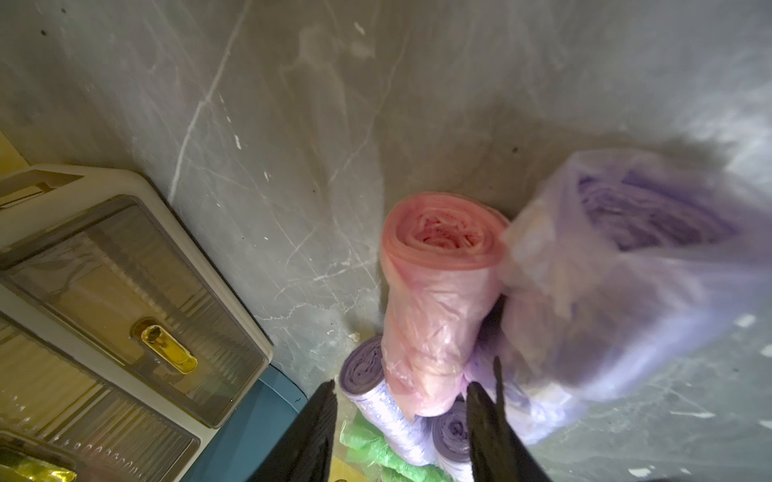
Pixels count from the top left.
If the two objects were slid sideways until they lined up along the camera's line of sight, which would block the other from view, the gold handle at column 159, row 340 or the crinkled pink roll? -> The crinkled pink roll.
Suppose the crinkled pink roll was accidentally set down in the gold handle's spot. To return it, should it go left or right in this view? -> Right.
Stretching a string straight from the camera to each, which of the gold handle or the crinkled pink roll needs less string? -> The crinkled pink roll.
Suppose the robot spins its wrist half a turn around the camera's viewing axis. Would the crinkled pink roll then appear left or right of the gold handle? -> Left.
